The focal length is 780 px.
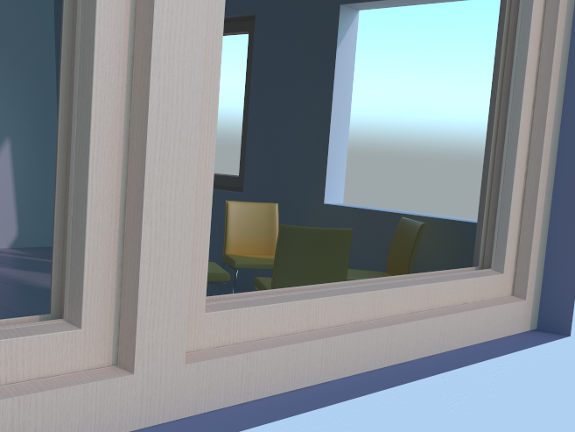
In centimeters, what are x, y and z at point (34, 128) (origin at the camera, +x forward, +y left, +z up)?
(707, 233, 81)

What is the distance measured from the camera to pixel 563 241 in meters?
1.50

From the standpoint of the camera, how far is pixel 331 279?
363 cm

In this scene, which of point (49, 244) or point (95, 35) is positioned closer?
point (95, 35)

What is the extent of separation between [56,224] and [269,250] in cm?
414

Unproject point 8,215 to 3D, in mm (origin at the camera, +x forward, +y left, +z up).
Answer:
(6851, 2500, 9)

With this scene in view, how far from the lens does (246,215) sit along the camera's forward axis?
4.90 meters

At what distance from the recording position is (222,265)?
16.0 ft

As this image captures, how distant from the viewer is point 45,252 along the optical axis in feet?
22.2

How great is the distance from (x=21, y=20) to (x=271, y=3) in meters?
2.84

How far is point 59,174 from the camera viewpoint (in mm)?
796

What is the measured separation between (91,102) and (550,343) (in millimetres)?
1003

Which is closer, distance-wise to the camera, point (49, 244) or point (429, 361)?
point (429, 361)

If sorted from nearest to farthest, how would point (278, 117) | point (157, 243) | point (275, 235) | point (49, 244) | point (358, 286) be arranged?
1. point (157, 243)
2. point (358, 286)
3. point (275, 235)
4. point (278, 117)
5. point (49, 244)

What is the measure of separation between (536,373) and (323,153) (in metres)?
3.77

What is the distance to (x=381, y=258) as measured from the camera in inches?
189

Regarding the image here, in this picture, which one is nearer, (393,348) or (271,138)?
(393,348)

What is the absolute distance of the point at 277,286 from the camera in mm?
3587

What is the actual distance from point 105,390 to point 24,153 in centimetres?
664

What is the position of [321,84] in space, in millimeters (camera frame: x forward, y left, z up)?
(5100, -220, 853)

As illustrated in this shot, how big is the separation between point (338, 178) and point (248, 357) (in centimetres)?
428

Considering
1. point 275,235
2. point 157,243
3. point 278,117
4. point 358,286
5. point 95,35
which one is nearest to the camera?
point 95,35

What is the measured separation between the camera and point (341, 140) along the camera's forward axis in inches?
203
